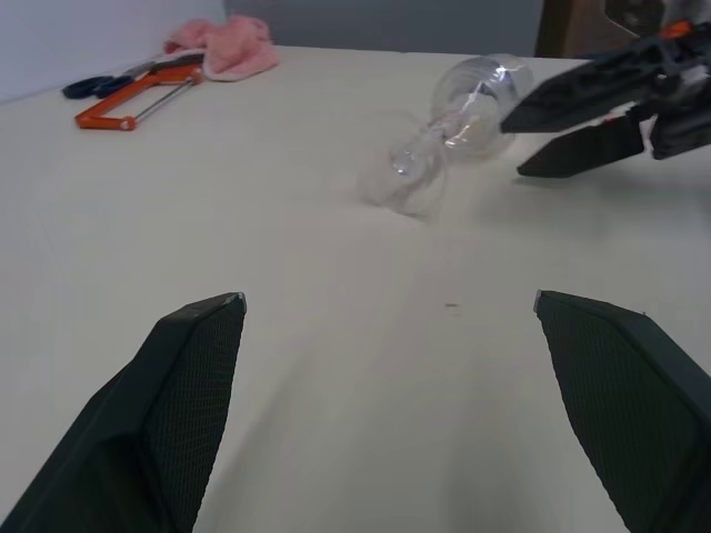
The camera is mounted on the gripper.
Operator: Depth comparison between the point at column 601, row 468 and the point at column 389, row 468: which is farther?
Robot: the point at column 389, row 468
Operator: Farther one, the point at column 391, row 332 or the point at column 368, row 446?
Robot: the point at column 391, row 332
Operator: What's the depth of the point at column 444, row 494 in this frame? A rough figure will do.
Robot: 0.15 meters
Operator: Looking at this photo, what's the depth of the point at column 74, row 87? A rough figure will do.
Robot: 0.56 meters
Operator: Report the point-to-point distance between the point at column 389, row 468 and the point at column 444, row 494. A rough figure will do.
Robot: 0.02 meters
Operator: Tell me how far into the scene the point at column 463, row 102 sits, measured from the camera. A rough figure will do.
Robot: 0.32 meters
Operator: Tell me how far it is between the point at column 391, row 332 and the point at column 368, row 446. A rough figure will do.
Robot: 0.06 meters
